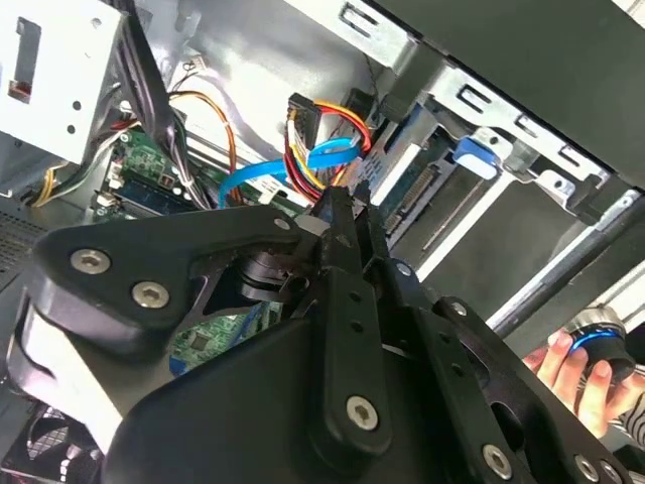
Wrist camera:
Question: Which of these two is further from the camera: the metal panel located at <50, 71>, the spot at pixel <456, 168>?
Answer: That's the spot at pixel <456, 168>.

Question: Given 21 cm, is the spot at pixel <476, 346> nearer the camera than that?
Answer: yes

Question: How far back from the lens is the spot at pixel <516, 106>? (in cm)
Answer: It's 13.7 cm away.

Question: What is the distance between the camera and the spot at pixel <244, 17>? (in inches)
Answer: About 10.6 in.

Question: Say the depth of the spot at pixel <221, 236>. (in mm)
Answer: I'd estimate 94 mm.

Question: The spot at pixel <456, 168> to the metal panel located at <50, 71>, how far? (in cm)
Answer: Close to 15.6 cm.

